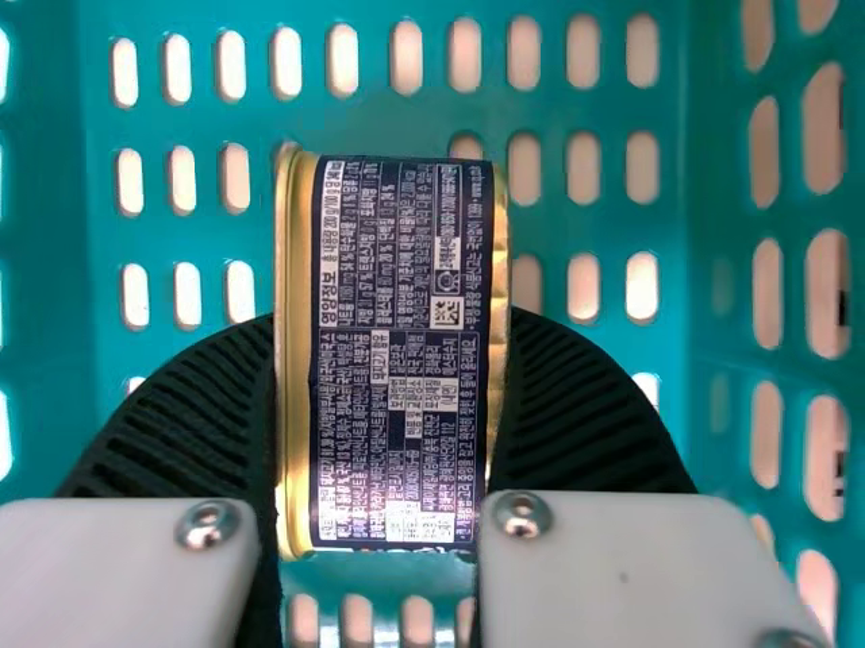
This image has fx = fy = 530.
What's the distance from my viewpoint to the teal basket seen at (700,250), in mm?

roughly 156 millimeters

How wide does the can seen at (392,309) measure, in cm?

roughly 4.7 centimeters

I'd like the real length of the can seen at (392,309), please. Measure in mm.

roughly 81 millimeters

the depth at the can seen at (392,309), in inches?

roughly 4.2 inches

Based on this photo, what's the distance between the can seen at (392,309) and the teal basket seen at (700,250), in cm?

roughly 10.2 centimeters

